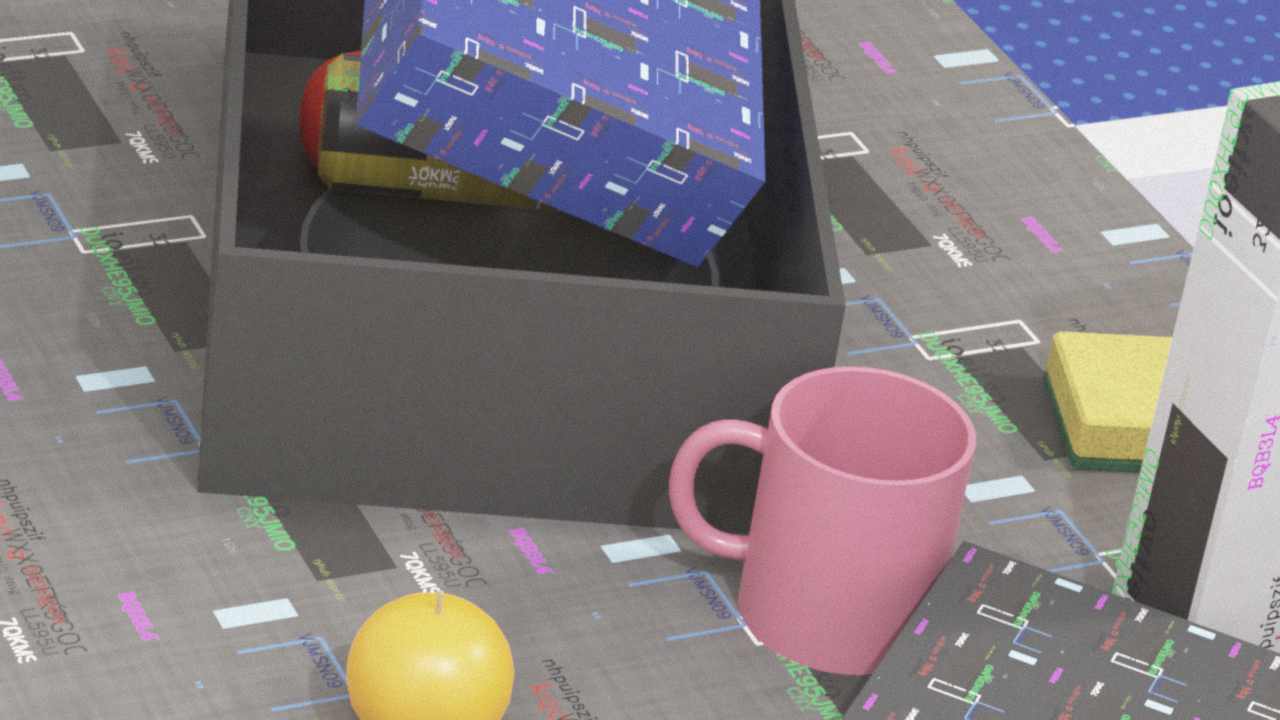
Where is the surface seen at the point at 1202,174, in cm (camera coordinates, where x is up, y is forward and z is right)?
(14.9, 341.7, 45.0)

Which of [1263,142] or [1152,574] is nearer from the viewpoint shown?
[1263,142]

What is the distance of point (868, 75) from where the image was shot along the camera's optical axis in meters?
2.19

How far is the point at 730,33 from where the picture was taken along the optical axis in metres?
1.88

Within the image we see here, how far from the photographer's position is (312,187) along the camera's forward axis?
201.9 cm

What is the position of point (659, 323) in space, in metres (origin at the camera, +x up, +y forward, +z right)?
(0.015, 1.772, 0.008)

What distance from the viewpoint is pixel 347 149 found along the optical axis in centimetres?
188.8

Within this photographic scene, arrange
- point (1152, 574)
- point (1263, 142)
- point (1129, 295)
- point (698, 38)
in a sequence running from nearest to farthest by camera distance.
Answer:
point (1263, 142)
point (1152, 574)
point (698, 38)
point (1129, 295)

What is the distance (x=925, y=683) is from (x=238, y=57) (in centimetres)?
44.2

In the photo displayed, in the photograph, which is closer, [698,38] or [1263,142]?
[1263,142]

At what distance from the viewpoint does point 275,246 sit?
1972mm

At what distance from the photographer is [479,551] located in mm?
1798

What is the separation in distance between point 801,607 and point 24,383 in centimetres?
36.3

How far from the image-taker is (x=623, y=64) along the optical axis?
1.82 m

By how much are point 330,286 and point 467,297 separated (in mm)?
57

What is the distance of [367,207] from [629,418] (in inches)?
8.25

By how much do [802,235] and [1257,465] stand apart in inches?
10.37

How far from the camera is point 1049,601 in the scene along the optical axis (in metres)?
1.72

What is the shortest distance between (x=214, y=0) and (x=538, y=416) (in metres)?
0.46

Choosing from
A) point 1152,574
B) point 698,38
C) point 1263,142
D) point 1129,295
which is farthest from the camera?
point 1129,295

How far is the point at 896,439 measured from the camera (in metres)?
1.79

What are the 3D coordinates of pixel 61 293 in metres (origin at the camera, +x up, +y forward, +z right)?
(0.030, 1.921, -0.260)
